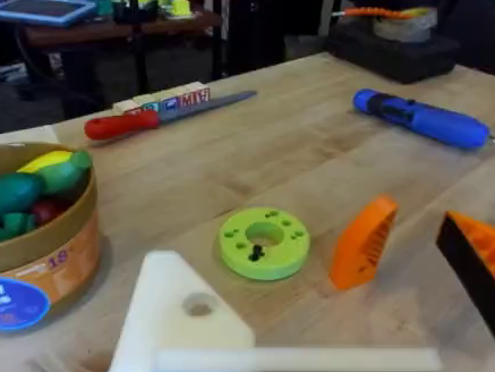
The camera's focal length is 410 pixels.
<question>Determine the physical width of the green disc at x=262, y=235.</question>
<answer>roughly 8.6 cm</answer>
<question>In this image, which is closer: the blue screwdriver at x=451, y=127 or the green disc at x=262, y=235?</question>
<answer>the green disc</answer>
